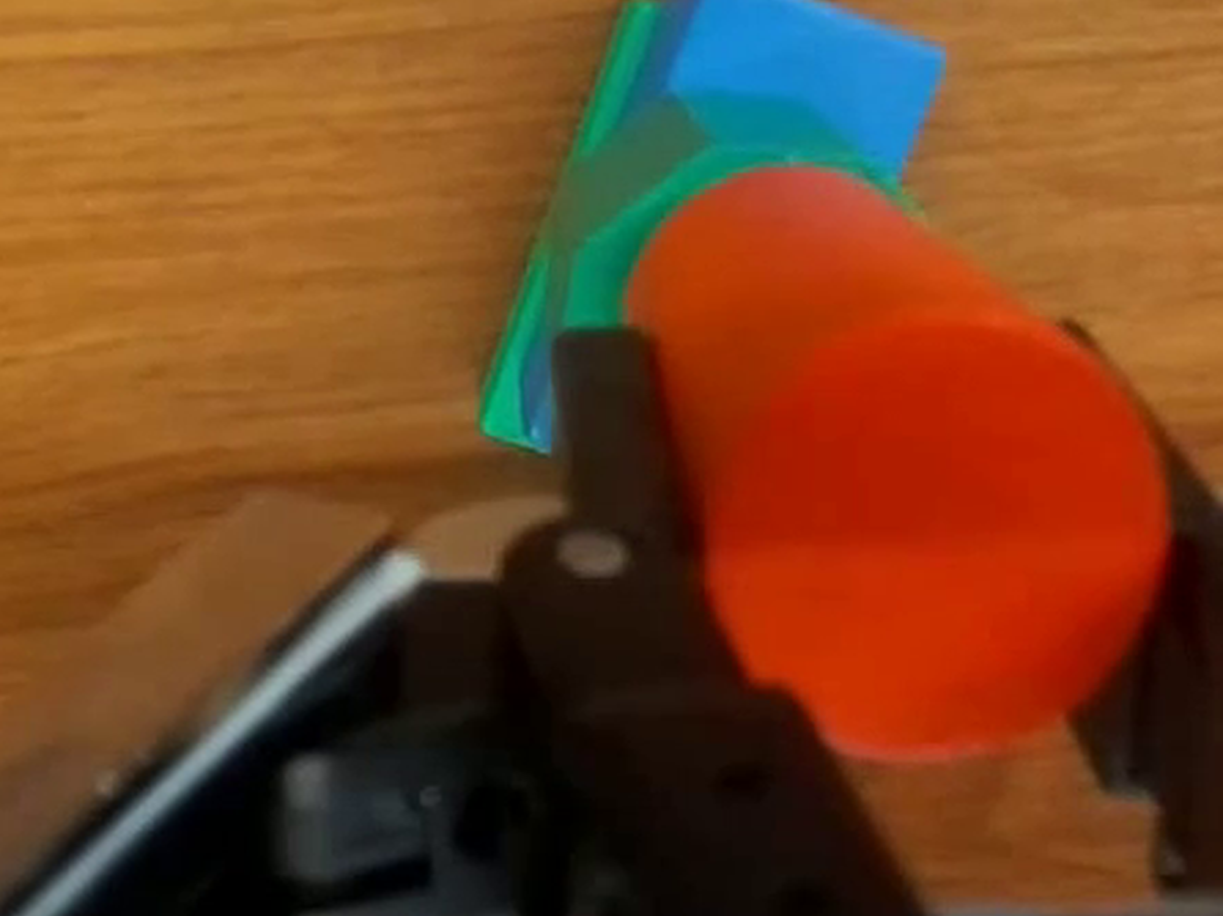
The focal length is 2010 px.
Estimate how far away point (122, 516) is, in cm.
27.6
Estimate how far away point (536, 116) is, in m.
0.266
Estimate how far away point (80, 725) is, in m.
0.108
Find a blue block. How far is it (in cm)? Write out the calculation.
Position in the image: (758, 37)
Endpoints: (656, 29), (928, 107)
Span in pixels = sqrt((928 - 656)^2 + (107 - 29)^2) = 283 px
Real span ≈ 3.3 cm
Distance from the camera = focal length * real span / span in pixels = 2010 * 3.3 / 283 = 23.4 cm
